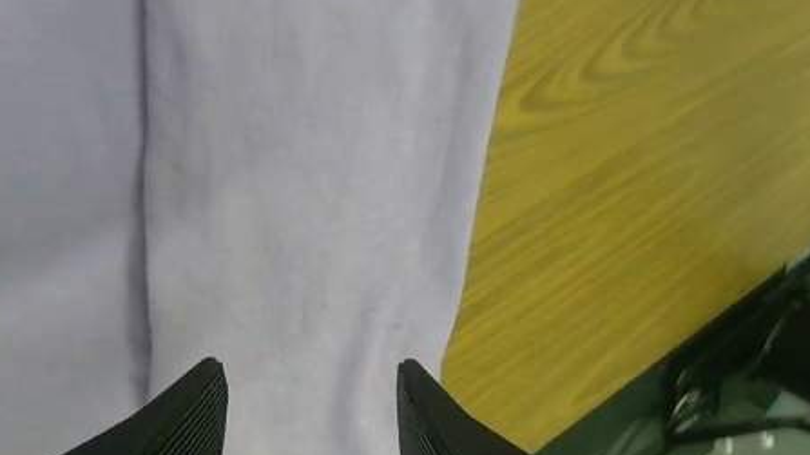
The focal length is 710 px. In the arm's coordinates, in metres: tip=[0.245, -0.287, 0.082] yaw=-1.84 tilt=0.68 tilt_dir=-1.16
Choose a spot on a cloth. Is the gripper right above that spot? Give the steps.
Cloth: at (111, 111)
Where the gripper would land: (177, 239)
Gap right in the picture ~ -0.014 m
Gap up in the picture ~ 0.040 m
Picture right, in the arm's axes = (cos(yaw), sin(yaw)) = (cos(-1.84), sin(-1.84)) = (-0.266, -0.964)
Picture up, in the arm's axes = (-sin(yaw), cos(yaw)) = (0.964, -0.266)
Move = gap right * picture right + gap up * picture up = -0.014 * (-0.266, -0.964) + 0.040 * (0.964, -0.266) = (0.042, 0.003) m
Goal = tip + move = (0.245, -0.287) + (0.042, 0.003) = (0.287, -0.284) m
Distance to move = sqrt(0.042**2 + 0.003**2) = 0.042 m
Lined up (within 0.02 m)? 0.042 >= 0.02, so no
